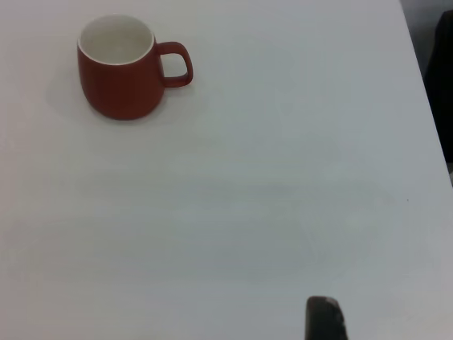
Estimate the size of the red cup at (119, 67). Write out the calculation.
Actual size ≈ 10.6 cm
Endpoints: (84, 93), (155, 41)
Apparent size = √((155 − 84)² + (93 − 41)²) = 88 px
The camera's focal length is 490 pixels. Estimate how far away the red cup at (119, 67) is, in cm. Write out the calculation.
Distance from the camera = focal length × actual size ÷ apparent size = 490 × 10.6 ÷ 88 = 59.0 cm
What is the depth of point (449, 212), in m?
0.56
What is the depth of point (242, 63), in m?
0.66
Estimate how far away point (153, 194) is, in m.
0.54
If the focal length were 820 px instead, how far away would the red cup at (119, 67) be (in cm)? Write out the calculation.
Distance from the camera = focal length × actual size ÷ apparent size = 820 × 10.6 ÷ 88 = 98.8 cm
